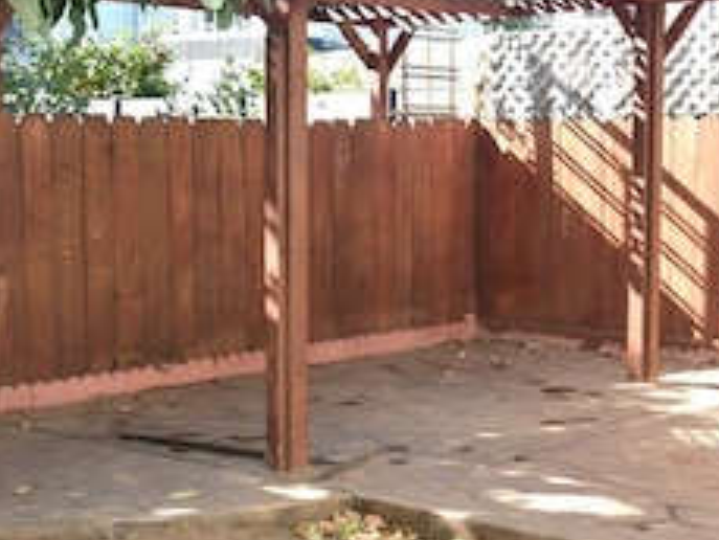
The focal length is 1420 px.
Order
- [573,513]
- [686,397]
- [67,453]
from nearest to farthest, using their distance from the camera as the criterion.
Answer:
[573,513]
[67,453]
[686,397]

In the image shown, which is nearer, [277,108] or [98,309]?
[277,108]

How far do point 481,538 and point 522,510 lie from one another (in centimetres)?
28

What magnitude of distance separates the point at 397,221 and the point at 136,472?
4523 mm

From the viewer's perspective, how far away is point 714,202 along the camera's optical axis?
10.1 metres

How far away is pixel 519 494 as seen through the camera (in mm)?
6274

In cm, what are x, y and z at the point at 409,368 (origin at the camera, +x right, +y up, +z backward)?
(36, -70, -1012)

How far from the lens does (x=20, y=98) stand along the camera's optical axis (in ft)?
44.6

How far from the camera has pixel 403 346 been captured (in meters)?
11.1

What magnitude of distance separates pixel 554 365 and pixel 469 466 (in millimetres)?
3387

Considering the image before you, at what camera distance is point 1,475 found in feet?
22.8

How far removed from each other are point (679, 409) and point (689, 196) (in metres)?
2.38

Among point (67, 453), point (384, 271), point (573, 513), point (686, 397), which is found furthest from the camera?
point (384, 271)

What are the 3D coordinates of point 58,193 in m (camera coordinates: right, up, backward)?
(-1.78, 0.46, -8.98)

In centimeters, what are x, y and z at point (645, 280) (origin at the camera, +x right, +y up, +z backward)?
(191, -7, -938)

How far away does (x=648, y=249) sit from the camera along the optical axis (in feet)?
30.8

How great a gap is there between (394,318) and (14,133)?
3459 millimetres

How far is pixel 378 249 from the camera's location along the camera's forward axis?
11.0 metres

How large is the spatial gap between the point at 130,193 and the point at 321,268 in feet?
5.70

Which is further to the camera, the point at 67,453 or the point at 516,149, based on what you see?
the point at 516,149

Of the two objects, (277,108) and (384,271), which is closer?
(277,108)

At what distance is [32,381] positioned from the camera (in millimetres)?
8860

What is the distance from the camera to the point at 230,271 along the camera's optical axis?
9916 millimetres
